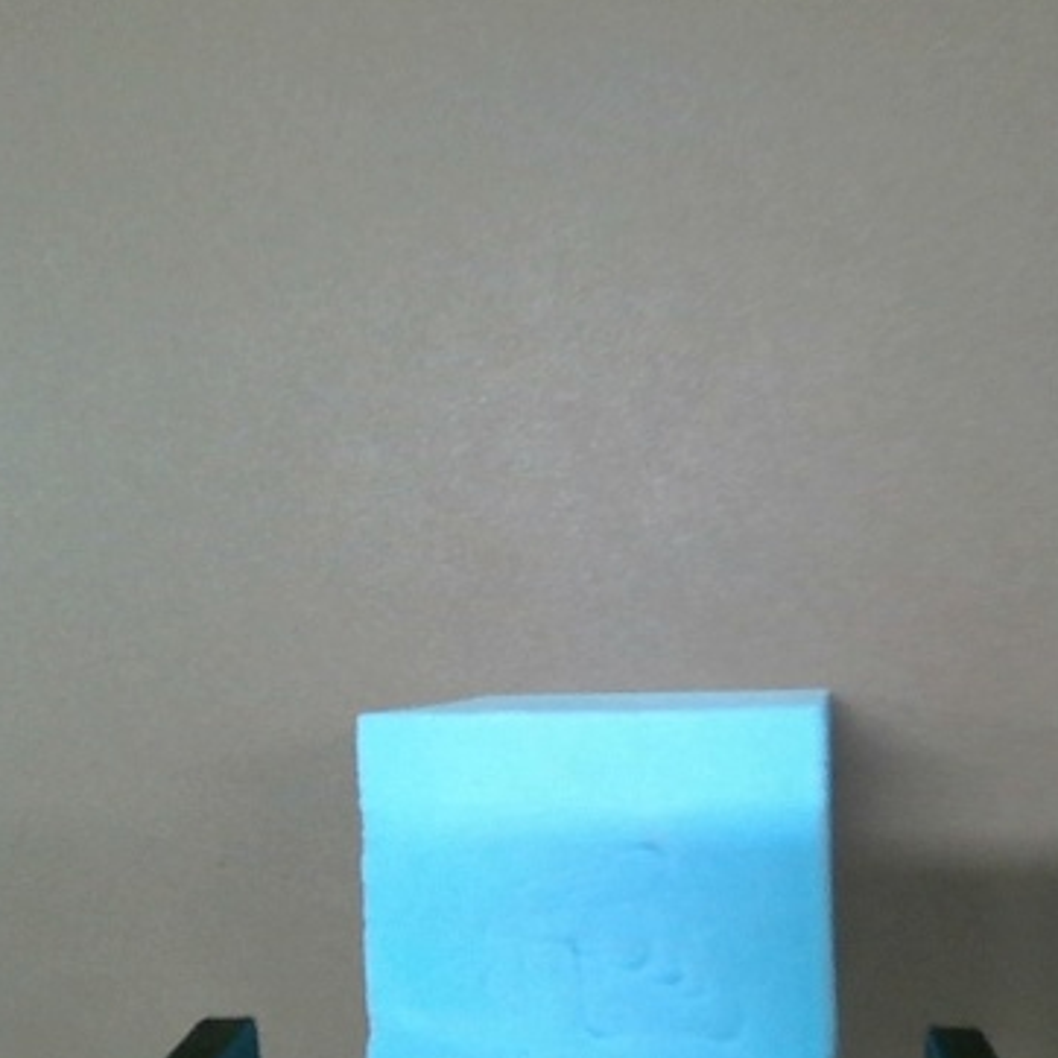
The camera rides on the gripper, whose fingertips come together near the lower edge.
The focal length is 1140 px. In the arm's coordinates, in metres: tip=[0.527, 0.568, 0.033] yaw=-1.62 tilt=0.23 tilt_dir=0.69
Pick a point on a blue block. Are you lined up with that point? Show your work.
Blue block: pixel (597, 933)
Going straight down, the gripper lands at: (602, 1050)
Error right in the image: about 0.004 m
Error up in the image: about 0.021 m
Image right, in the arm's axes = (cos(yaw), sin(yaw)) = (cos(-1.62), sin(-1.62)) = (-0.049, -0.999)
Image up, in the arm's axes = (-sin(yaw), cos(yaw)) = (0.999, -0.049)
Move = error right * image right + error up * image up = 0.004 * (-0.049, -0.999) + 0.021 * (0.999, -0.049) = (0.021, -0.005) m
Goal = tip + move = (0.527, 0.568) + (0.021, -0.005) = (0.548, 0.563) m
Length of the move = sqrt(0.021^2 + (-0.005)^2) = 0.022 m
Lined up (within 0.02 m)? 0.022 >= 0.02, so no
